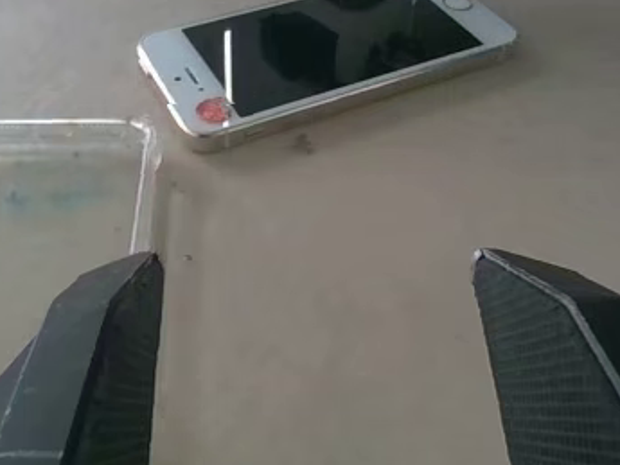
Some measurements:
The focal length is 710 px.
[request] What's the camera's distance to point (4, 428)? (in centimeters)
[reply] 6.2cm or so.
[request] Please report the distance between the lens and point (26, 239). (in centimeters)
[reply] About 17.7cm.
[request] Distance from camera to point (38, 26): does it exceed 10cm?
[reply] Yes
